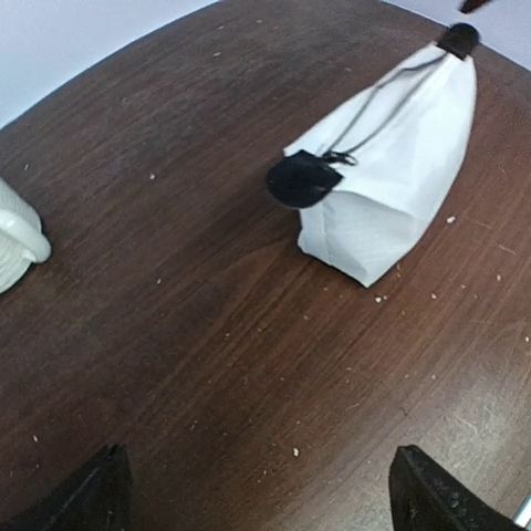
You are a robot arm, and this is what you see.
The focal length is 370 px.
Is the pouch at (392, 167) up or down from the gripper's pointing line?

Up.

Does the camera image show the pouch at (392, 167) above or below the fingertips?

Above.

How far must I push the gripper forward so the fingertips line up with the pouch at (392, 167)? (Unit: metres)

About 0.152 metres.

